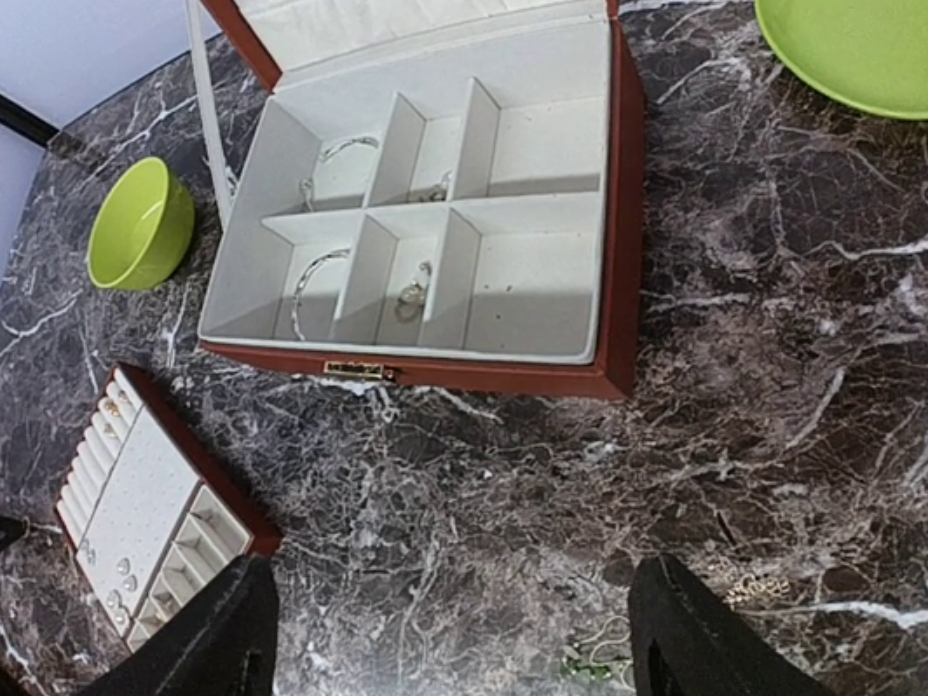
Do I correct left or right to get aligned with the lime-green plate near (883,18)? Right.
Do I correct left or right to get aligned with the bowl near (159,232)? Left.
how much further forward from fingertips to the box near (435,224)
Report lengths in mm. 238mm.
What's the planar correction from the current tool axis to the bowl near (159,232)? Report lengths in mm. 216mm left; 52mm down.
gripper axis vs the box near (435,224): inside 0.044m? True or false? True.
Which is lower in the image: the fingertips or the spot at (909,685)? The spot at (909,685).
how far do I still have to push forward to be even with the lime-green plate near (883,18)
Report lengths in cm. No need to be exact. 22cm.
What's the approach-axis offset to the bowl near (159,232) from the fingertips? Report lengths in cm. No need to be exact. 32cm.
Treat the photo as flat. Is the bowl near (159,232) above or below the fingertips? Above.
